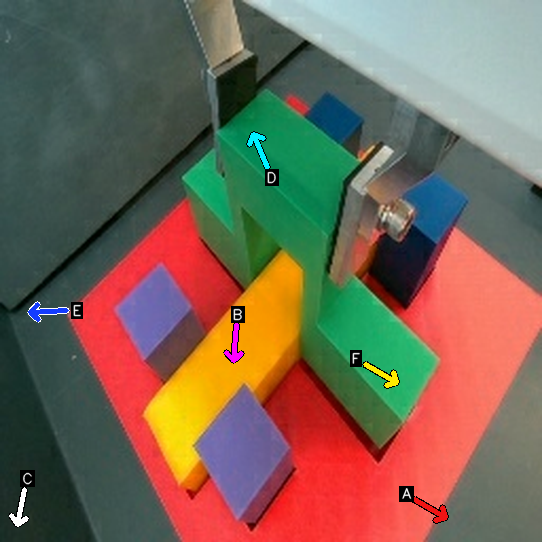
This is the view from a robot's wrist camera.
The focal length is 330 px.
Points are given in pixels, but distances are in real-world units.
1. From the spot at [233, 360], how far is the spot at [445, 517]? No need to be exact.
16 cm
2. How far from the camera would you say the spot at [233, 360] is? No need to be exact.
18 cm
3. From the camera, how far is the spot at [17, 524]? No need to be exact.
20 cm
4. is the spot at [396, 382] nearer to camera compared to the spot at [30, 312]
yes
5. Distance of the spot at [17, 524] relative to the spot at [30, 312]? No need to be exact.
16 cm
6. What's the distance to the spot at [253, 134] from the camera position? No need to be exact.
15 cm
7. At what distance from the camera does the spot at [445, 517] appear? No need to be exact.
21 cm
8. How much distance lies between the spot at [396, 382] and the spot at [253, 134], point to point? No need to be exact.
11 cm
